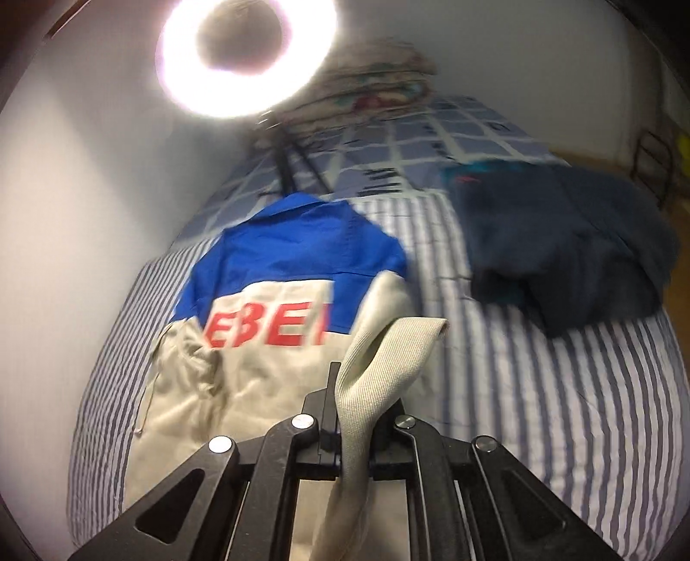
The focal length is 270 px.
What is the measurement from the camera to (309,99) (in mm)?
710

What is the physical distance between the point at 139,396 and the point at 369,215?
405mm

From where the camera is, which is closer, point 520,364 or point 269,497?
point 269,497

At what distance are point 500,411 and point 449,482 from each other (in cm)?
14.8

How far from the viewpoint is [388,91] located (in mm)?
680

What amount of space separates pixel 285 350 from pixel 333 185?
366mm

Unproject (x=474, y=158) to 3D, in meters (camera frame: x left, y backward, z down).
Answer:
(-0.268, -0.449, -0.289)

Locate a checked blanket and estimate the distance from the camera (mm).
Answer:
[431, 138], 555 mm

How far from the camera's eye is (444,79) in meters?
0.920

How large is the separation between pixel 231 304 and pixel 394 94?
84.5cm

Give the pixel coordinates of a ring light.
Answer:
(245, 48)

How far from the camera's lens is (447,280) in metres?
0.252

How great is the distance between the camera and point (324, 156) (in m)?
0.607

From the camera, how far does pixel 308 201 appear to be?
1.195ft

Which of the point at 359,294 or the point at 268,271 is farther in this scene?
the point at 268,271

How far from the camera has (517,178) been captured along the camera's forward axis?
0.738 ft

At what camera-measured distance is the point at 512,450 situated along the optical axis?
0.455ft

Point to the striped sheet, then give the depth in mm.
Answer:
(539,410), 149 mm

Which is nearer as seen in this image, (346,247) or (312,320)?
(312,320)

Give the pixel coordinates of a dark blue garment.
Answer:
(561,263)

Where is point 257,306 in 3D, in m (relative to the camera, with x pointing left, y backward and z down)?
(0.093, -0.276, 0.008)
